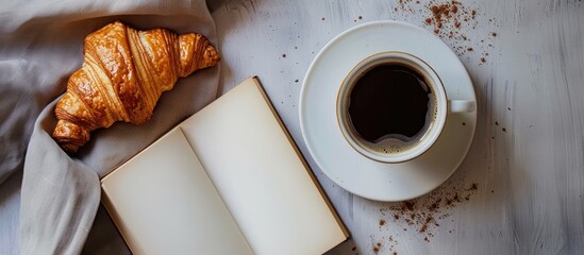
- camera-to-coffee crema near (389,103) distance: 77.9 cm.
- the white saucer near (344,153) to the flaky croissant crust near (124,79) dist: 20.4 cm.
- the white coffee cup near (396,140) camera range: 78.5 cm.
